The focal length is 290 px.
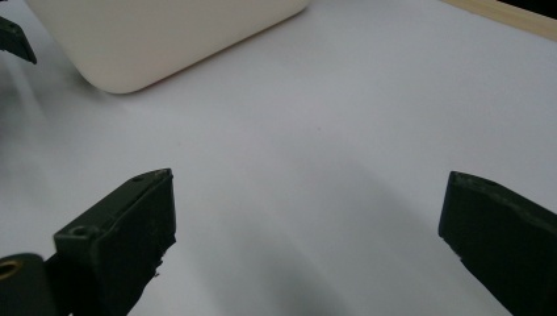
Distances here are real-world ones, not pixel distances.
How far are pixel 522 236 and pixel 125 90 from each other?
0.860 feet

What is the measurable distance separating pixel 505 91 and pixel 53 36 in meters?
0.342

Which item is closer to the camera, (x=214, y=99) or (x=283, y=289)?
(x=283, y=289)

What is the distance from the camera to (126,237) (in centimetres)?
6.6

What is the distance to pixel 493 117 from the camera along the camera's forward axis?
0.697 ft

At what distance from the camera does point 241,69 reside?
26.3cm

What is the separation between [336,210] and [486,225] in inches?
4.12

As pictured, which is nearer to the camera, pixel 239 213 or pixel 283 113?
pixel 239 213

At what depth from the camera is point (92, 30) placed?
19.4cm

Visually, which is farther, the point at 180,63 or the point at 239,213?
the point at 180,63

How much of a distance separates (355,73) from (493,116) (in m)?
0.110

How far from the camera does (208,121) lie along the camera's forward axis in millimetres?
225

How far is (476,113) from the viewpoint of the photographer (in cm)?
21.6

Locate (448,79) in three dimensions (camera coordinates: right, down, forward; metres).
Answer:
(0.144, -0.066, 0.240)

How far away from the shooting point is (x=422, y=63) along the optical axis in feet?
0.837

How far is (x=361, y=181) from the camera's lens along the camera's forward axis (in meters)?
0.187

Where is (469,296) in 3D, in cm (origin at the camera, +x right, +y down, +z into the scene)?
(9.7, 7.0, 14.3)
